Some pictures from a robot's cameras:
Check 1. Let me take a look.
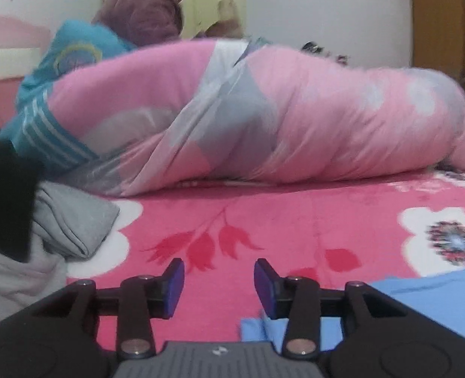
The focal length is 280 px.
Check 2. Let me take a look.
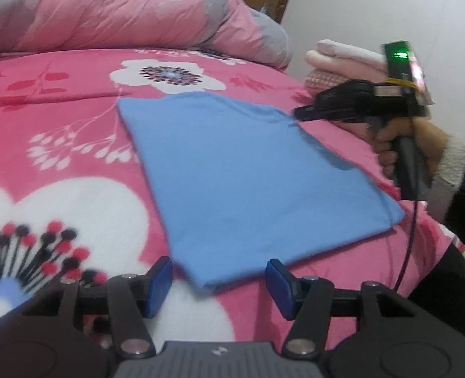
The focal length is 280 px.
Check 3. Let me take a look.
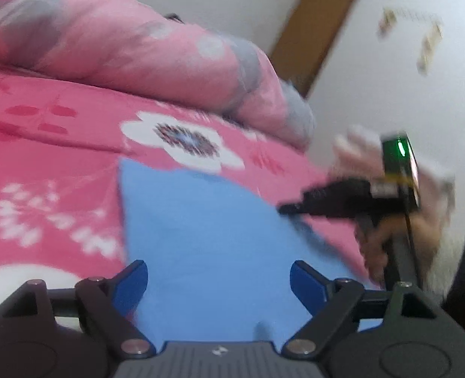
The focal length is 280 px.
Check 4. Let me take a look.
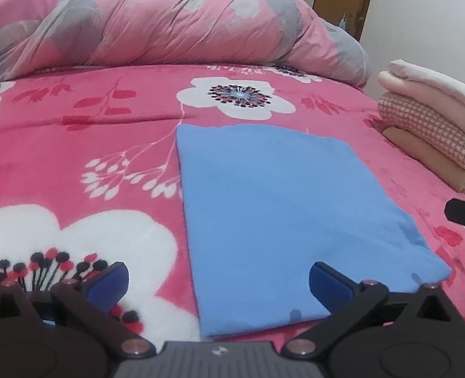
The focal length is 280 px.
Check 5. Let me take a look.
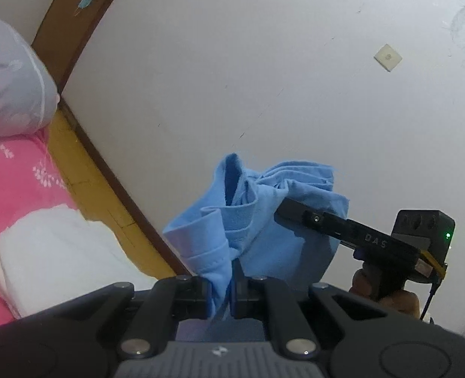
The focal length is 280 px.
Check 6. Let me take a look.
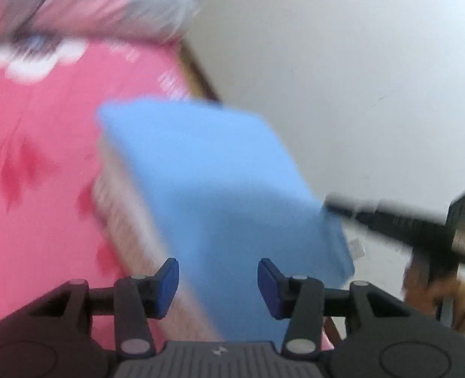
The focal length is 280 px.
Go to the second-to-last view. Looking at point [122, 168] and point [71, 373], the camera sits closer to point [71, 373].
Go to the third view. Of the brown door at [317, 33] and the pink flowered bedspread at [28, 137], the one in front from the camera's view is the pink flowered bedspread.
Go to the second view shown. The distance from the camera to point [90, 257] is 0.141 m.
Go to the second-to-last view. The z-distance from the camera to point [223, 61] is 1.167 m.
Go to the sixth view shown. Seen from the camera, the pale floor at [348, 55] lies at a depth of 1.001 m.
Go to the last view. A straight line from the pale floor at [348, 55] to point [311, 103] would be 0.283 m long.
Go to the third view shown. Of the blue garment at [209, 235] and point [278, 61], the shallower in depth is the blue garment at [209, 235].
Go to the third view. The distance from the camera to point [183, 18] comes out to 2.238 m.
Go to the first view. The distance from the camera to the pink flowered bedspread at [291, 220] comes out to 0.407 m.
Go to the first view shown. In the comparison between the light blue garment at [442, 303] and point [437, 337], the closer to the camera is point [437, 337].
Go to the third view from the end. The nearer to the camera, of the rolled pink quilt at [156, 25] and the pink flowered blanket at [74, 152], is the pink flowered blanket.
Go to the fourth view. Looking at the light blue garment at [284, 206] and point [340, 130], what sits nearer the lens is the light blue garment at [284, 206].
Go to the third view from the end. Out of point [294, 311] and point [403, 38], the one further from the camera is point [403, 38].
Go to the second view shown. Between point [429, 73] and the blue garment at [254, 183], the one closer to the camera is the blue garment at [254, 183].
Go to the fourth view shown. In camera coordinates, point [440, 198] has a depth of 0.374 m.
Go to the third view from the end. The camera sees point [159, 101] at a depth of 0.465 m.
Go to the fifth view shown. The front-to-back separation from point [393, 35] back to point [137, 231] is 0.671 m.
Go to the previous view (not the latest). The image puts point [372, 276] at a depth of 0.249 m.
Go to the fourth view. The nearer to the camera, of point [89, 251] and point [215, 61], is point [89, 251].
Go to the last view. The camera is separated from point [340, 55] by 1.027 m.
